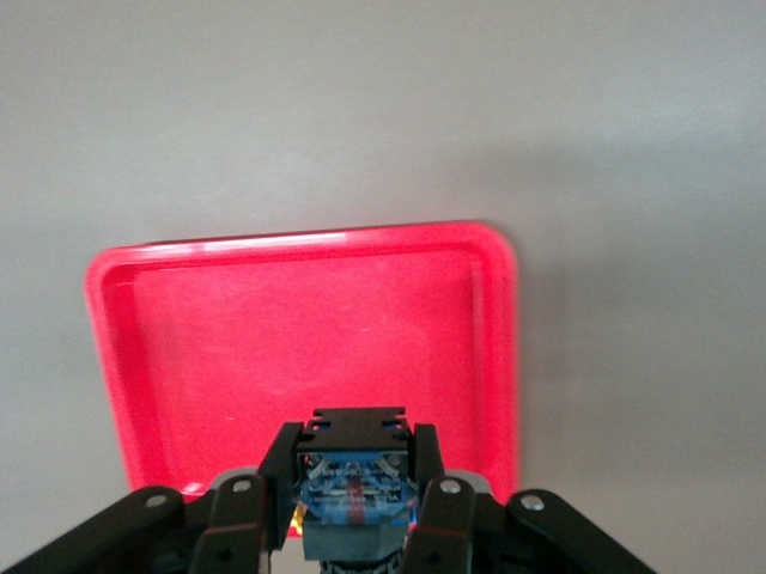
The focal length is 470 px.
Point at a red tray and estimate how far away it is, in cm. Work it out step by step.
Pixel: (228, 337)
Opposite edges: (101, 364), (514, 360)
Apparent span = √((514 − 101)² + (364 − 360)²) = 413 px
Physical span ≈ 33.4 cm
Distance from the camera = focal length × physical span / apparent span = 470 × 33.4 / 413 = 38.0 cm
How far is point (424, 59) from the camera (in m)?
0.34
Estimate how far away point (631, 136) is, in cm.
34.2
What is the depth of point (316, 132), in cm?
35.3
